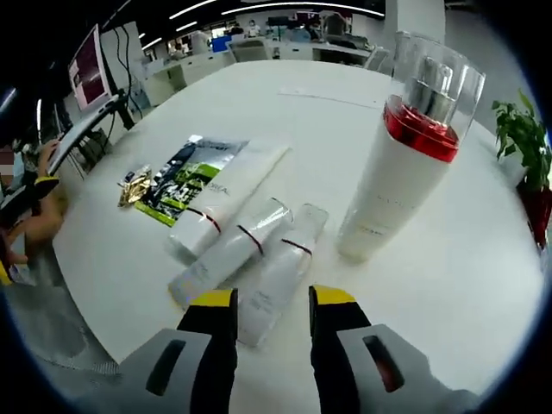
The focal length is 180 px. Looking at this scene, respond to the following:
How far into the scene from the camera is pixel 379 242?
0.384ft

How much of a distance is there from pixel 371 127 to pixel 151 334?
43.7 cm

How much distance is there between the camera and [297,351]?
4.34 inches

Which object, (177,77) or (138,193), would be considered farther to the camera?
(177,77)

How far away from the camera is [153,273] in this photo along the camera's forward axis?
0.510 feet

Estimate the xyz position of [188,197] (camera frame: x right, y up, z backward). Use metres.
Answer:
(-0.103, 0.012, -0.207)

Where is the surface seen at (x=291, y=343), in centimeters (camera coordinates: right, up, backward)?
(1.5, -10.7, -11.5)

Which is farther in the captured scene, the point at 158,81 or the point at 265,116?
the point at 158,81

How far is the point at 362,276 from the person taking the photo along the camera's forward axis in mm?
141

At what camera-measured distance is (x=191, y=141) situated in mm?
284

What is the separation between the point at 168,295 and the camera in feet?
0.466

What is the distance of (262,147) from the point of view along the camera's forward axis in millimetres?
242

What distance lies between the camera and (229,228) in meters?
0.153

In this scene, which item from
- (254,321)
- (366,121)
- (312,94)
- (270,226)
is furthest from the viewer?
(312,94)

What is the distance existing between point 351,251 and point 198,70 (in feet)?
9.760

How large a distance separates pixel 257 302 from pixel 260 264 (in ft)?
0.096

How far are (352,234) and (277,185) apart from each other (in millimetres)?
107
